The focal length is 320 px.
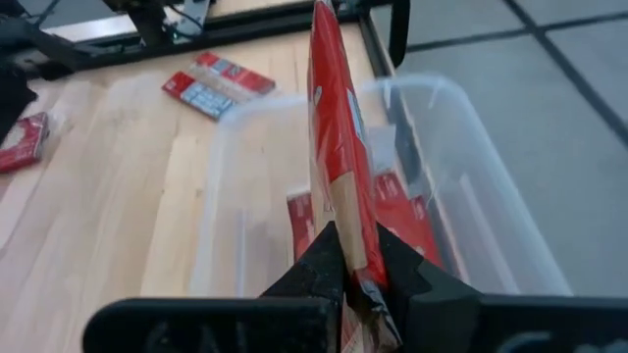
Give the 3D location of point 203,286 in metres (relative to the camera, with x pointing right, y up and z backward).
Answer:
(-0.114, -0.112, -0.323)

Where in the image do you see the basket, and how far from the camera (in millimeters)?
[461, 196], 234 millimeters

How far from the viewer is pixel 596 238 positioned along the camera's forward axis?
1.014 meters

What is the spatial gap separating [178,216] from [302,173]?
0.158m

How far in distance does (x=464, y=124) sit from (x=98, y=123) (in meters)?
0.543

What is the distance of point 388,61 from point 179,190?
1.110ft

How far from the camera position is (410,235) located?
25.0 centimetres

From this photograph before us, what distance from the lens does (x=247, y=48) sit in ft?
1.849

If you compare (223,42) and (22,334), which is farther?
(223,42)

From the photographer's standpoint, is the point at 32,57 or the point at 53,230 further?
the point at 32,57

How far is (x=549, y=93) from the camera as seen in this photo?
137.9 cm

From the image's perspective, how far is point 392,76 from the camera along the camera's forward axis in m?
0.435

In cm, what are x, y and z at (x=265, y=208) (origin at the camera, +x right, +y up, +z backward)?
(-5.8, -3.5, -36.6)

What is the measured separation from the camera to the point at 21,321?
333mm

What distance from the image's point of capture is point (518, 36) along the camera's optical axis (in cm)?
162.9

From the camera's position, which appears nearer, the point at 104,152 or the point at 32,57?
the point at 104,152

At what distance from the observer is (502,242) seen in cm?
18.1

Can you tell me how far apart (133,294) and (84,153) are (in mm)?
264
